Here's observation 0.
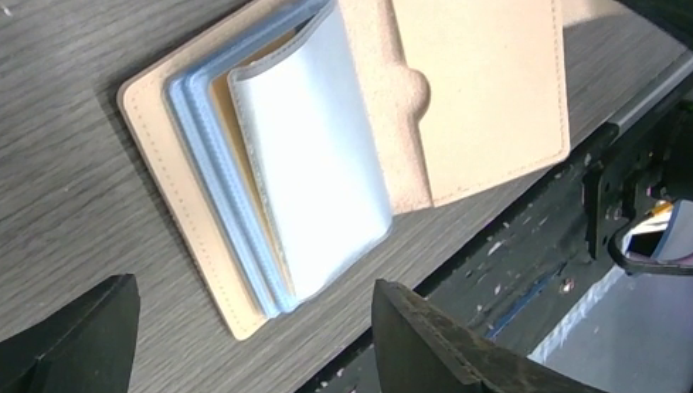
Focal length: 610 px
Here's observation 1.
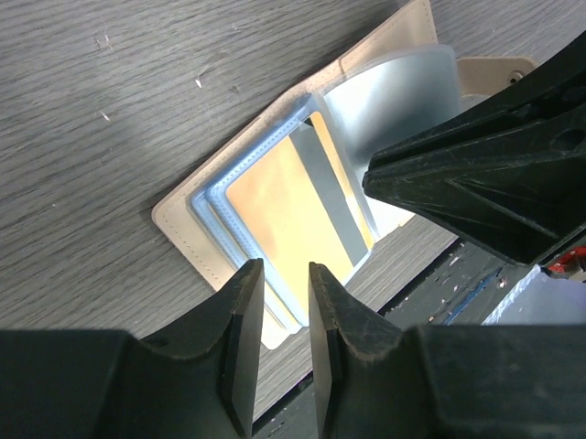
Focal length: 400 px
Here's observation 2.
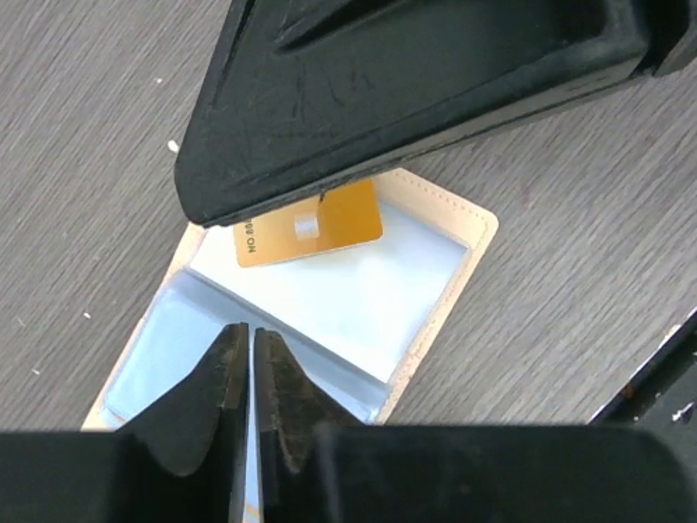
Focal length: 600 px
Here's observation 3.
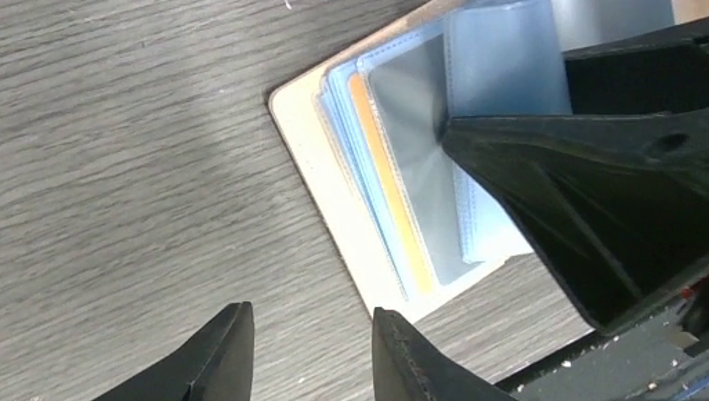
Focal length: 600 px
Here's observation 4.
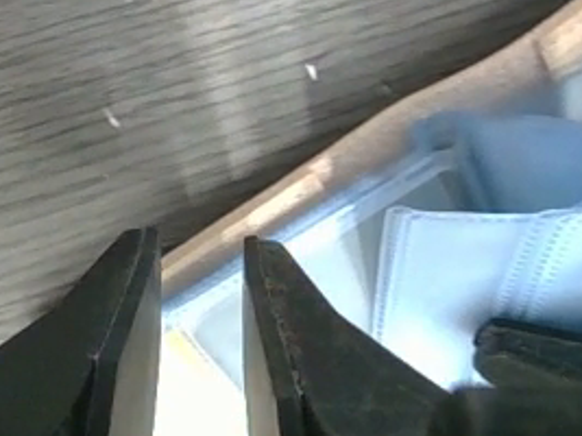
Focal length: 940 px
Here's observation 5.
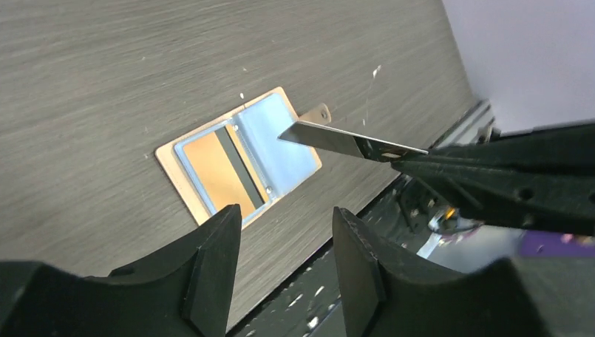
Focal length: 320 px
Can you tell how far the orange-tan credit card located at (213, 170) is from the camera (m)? Approximately 0.291 m.
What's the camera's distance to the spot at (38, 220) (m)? Approximately 0.216 m.
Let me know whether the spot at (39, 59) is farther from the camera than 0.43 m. No.
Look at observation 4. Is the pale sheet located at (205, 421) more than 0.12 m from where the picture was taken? Yes.
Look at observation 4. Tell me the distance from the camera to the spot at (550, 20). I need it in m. Approximately 0.164 m.
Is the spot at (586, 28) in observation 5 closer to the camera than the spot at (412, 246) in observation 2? No.
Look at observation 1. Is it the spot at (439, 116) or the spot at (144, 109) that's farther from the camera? The spot at (439, 116).
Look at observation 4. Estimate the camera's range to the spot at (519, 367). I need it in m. Approximately 0.156 m.
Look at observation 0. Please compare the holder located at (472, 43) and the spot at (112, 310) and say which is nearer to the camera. The spot at (112, 310).
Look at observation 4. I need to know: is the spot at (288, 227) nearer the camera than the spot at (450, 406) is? No.
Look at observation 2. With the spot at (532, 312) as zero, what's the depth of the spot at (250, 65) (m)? Approximately -0.130 m.
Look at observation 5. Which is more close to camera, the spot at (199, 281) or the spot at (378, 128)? The spot at (199, 281).
